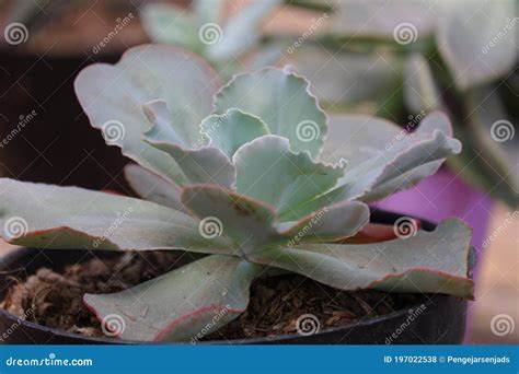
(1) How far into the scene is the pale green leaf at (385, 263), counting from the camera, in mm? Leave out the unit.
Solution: 484
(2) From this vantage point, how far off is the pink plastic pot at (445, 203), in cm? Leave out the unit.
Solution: 73.8
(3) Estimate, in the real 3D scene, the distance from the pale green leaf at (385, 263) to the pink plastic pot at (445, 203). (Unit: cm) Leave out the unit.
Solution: 26.2
